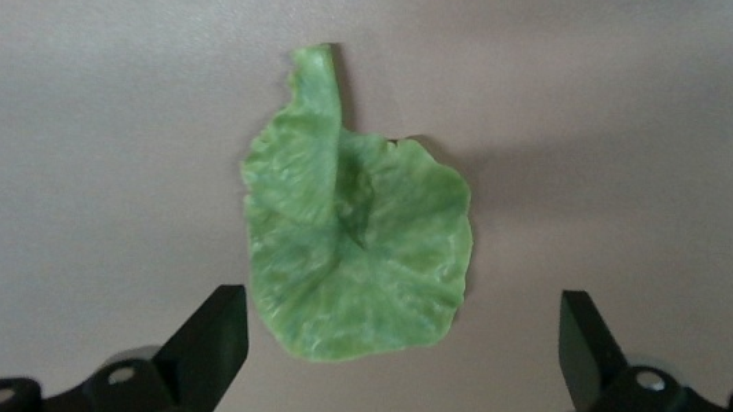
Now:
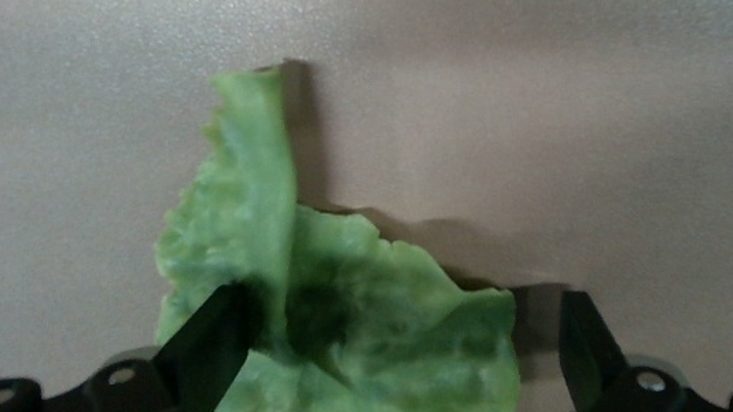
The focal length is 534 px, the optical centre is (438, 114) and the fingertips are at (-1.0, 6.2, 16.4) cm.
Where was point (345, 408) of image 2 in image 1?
[362, 264]
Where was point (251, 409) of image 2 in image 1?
[303, 262]
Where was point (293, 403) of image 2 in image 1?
[329, 259]
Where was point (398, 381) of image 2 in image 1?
[398, 245]
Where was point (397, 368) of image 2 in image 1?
[397, 237]
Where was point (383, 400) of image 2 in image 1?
[388, 258]
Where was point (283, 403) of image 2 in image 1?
[323, 258]
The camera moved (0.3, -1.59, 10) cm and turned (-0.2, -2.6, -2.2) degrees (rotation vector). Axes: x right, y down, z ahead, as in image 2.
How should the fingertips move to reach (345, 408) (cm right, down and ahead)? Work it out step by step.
Match in image 1: (362, 264)
Lens distortion: small
Corrected for the turn = (362, 264) rotated by (0.2, 2.6, 2.2) degrees = (381, 259)
Parallax in y = 259 - 408 = -149 px
Pixels from centre = 259 - 114 = 145 px
Depth = (focal length * move down - pixels from centre * move ahead) / parallax = (534 * (-1.59) - 145 * 10) / (-149) = (-849.06 - 1450) / (-149) = -2299.06 / (-149) = 15.4 cm
Right of the camera = (x - centre x) * depth / focal length = (345 - 438) * 15.4 / 534 = -2.7 cm
Down from the camera = (y - centre y) * depth / focal length = (408 - 114) * 15.4 / 534 = 8.5 cm
From the fingertips = (right, down, depth) - fingertips = (-2.7, 8.5, 15.4) - (-1.0, 6.2, 16.4) = (-1.7, 2.3, -1.0) cm
Between the fingers? no
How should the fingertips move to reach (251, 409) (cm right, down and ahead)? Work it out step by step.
Match in image 1: (303, 262)
Lens distortion: small
Corrected for the turn = (303, 262) rotated by (0.2, 2.6, 2.2) degrees = (323, 254)
Parallax in y = 254 - 409 = -155 px
Pixels from centre = 254 - 114 = 140 px
Depth = (focal length * move down - pixels from centre * move ahead) / parallax = (534 * (-1.59) - 140 * 10) / (-155) = (-849.06 - 1400) / (-155) = -2249.06 / (-155) = 14.5 cm
Right of the camera = (x - centre x) * depth / focal length = (251 - 438) * 14.5 / 534 = -5.1 cm
Down from the camera = (y - centre y) * depth / focal length = (409 - 114) * 14.5 / 534 = 8.0 cm
From the fingertips = (right, down, depth) - fingertips = (-5.1, 8.0, 14.5) - (-1.0, 6.2, 16.4) = (-4.1, 1.8, -1.9) cm
Between the fingers? maybe
